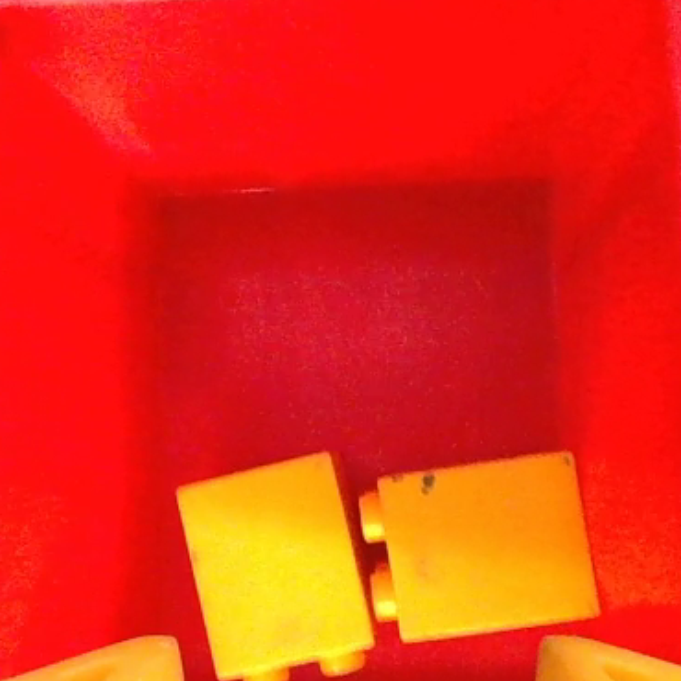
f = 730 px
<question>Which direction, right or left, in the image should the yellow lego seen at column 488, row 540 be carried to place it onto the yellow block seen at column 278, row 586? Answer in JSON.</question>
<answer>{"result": "left"}</answer>
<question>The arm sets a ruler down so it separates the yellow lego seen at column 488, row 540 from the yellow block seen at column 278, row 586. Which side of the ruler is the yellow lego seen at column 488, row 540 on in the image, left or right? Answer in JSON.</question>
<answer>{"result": "right"}</answer>
